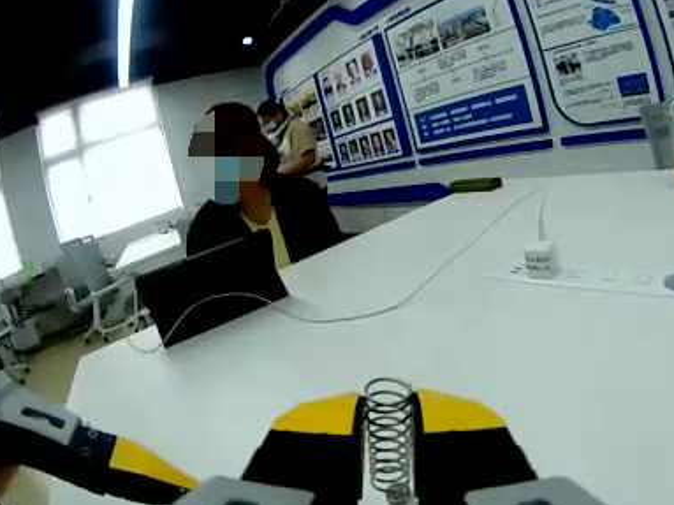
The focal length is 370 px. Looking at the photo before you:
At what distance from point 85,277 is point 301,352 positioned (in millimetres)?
2081

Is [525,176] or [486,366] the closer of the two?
[486,366]

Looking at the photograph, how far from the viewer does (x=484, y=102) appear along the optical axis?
2.164 m

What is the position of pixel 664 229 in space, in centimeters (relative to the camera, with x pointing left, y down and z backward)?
(-44.9, -2.0, -36.3)

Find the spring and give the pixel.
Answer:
[388,444]

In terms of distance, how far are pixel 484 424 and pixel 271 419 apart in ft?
0.868

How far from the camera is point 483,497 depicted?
0.178 ft

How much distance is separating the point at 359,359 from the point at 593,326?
0.746 ft

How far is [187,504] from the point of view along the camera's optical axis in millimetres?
56

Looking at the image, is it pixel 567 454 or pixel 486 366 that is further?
pixel 486 366

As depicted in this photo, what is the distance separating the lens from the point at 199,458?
10.51 inches

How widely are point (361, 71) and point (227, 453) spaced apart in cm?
329.3

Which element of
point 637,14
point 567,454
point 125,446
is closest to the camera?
point 125,446

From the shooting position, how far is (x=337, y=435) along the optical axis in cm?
8.1

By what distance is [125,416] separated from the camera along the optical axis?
352 millimetres

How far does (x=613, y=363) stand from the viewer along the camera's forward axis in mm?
216

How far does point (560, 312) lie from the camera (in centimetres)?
31.2

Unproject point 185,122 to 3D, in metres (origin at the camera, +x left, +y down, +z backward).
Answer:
(1.980, -1.593, -4.239)
